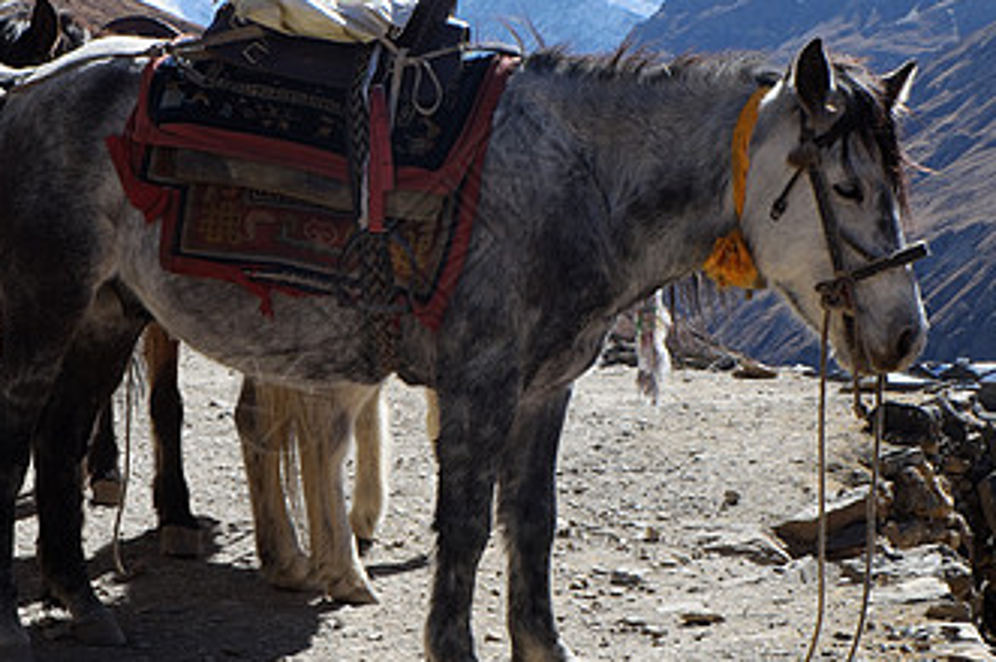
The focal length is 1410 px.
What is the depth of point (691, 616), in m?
5.309
